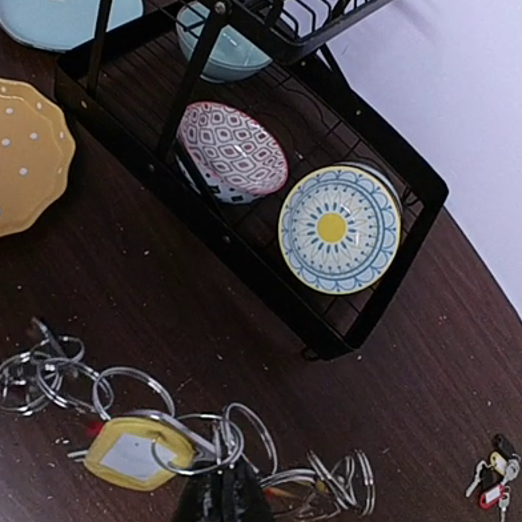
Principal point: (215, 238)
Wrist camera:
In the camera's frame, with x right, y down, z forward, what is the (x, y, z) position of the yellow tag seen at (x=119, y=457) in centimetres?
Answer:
(-2.2, 5.1, 9.5)
